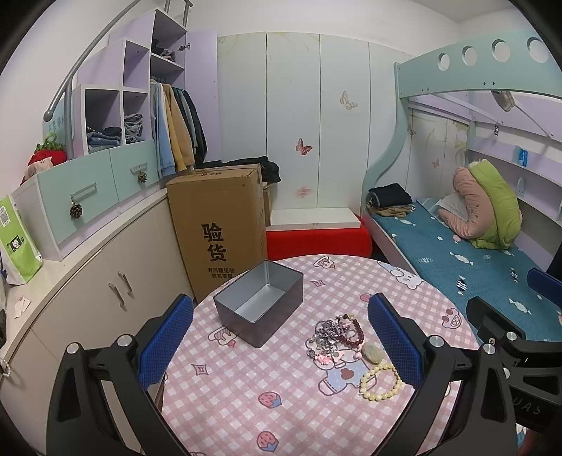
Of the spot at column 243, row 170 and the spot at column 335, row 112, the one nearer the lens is the spot at column 243, row 170.
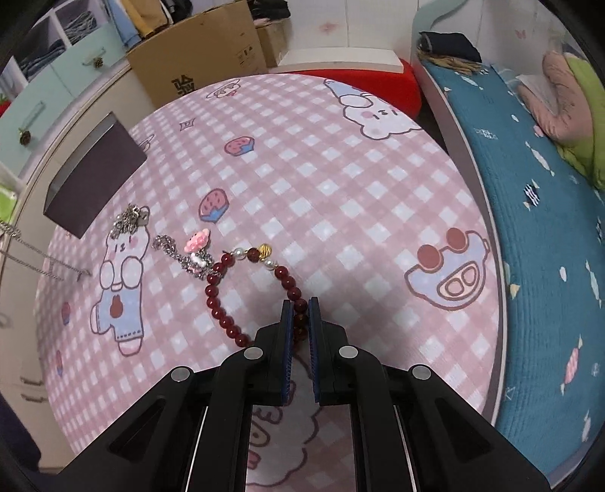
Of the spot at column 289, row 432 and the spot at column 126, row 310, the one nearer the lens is the spot at column 289, row 432.
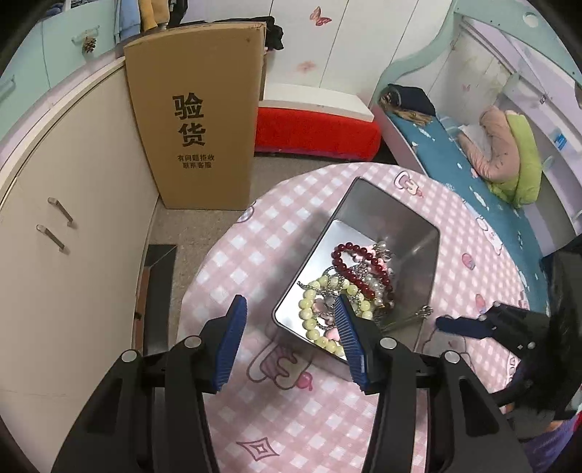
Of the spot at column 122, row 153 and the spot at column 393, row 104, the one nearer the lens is the spot at column 122, row 153.
